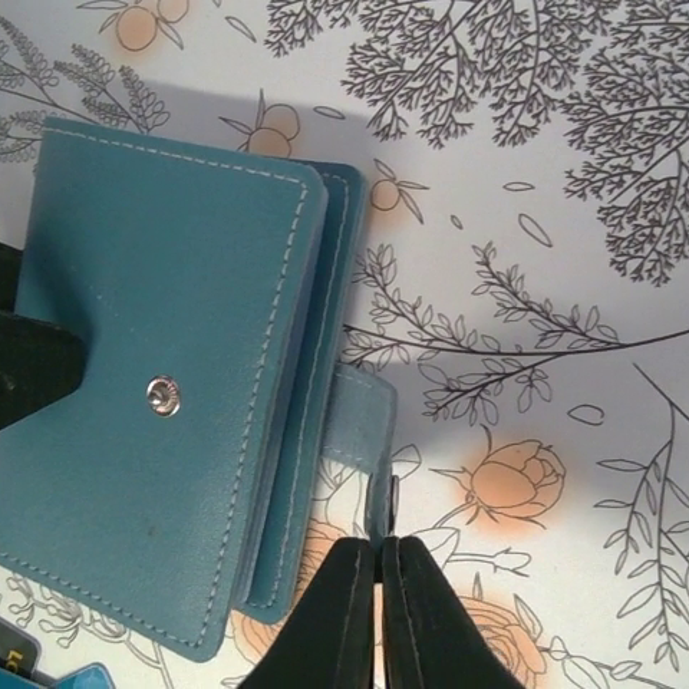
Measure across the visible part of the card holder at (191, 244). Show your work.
True span ≈ 10.3 cm
Edges: (142, 633), (221, 149)
Span in pixels = √((221 − 142)² + (633 − 149)²) = 490 px
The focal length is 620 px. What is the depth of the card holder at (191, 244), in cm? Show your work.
Depth = focal length × true span / span in pixels = 620 × 10.3 / 490 = 13.0 cm
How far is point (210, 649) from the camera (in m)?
0.127
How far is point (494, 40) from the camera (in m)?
0.127
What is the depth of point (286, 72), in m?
0.140
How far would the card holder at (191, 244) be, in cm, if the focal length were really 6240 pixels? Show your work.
Depth = focal length × true span / span in pixels = 6240 × 10.3 / 490 = 131.2 cm
